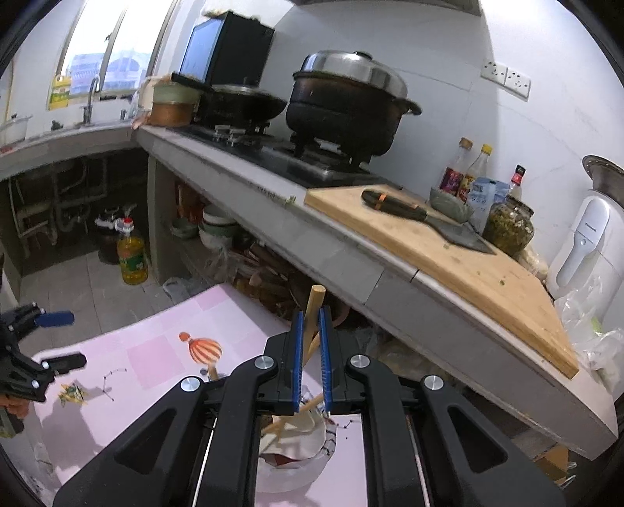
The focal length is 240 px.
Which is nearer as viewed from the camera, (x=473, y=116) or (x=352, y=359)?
(x=352, y=359)

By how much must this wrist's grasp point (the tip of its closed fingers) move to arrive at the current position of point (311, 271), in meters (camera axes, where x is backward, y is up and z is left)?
(-0.184, 0.018, -0.002)

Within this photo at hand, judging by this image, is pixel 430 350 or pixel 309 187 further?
pixel 309 187

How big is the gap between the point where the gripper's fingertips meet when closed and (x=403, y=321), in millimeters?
161

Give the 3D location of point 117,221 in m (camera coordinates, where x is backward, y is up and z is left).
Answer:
(-0.887, 0.176, 0.933)

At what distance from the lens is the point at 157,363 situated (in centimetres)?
34.3

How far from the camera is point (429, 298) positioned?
22.3 centimetres

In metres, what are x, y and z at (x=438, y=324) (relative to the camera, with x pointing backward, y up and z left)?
(-0.221, -0.071, -0.138)

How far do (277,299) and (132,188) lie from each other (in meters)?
1.294

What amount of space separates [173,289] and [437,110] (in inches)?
52.86

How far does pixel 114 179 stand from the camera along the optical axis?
1.006 m

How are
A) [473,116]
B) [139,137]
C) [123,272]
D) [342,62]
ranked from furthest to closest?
[123,272] > [139,137] > [473,116] > [342,62]

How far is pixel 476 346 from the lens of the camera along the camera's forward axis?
7.74 inches

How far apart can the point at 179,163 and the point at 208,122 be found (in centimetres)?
29.5

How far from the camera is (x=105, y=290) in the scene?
0.905 meters

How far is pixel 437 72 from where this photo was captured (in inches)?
20.78

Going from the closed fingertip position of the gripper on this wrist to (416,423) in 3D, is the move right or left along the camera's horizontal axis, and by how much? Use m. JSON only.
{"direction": "right", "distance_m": 0.032}

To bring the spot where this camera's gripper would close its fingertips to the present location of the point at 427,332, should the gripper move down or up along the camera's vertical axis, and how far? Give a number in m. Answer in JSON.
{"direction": "down", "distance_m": 0.045}

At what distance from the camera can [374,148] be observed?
1.573ft

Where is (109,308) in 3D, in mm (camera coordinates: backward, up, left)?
(-839, -245, 964)

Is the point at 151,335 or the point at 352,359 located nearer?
the point at 352,359

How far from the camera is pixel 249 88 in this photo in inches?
23.30

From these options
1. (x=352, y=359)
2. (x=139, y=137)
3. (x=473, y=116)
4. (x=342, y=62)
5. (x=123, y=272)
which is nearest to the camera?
(x=352, y=359)

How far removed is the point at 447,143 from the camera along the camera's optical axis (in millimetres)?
597

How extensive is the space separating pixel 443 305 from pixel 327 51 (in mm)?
533

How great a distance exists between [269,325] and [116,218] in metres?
1.099

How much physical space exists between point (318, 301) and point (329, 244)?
166 millimetres
